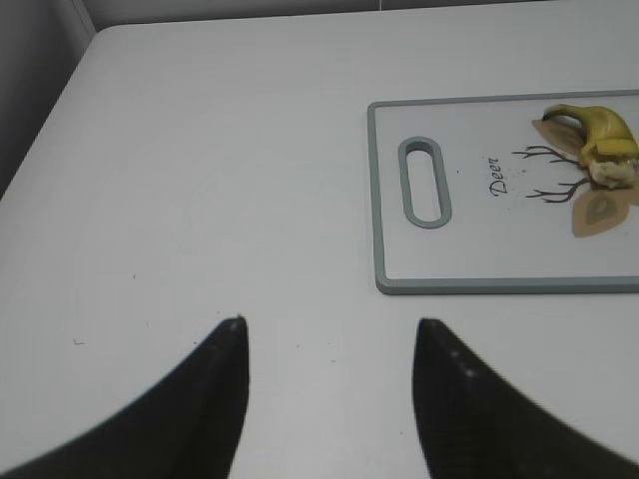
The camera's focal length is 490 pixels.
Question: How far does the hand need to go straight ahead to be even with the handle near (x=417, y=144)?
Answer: 370 millimetres

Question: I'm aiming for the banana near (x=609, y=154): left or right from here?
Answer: Right

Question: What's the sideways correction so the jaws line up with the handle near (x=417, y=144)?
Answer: Right: 88 millimetres

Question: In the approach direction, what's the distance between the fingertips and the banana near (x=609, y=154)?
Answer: 310 millimetres

